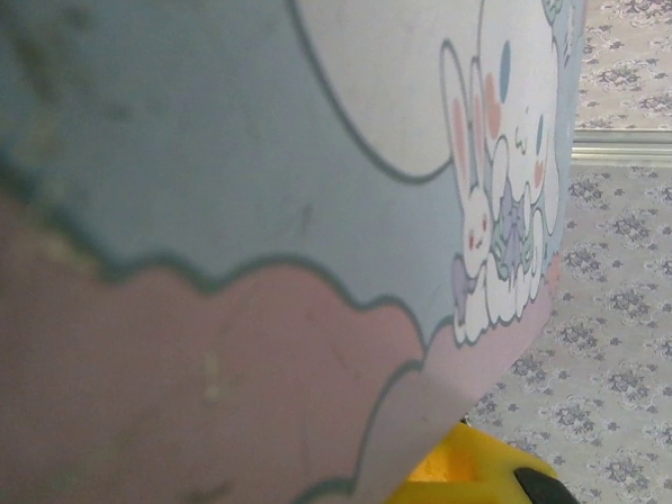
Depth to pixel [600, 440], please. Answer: 58.8 centimetres
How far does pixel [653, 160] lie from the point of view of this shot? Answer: 66.8 centimetres
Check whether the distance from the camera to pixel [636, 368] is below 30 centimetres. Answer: Nope
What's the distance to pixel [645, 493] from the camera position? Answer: 55.7 centimetres
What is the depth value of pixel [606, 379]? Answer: 60.7 centimetres
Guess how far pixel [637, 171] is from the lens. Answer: 67.6 centimetres
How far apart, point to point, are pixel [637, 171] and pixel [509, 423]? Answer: 43.5 centimetres
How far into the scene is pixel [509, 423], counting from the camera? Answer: 62.3 centimetres
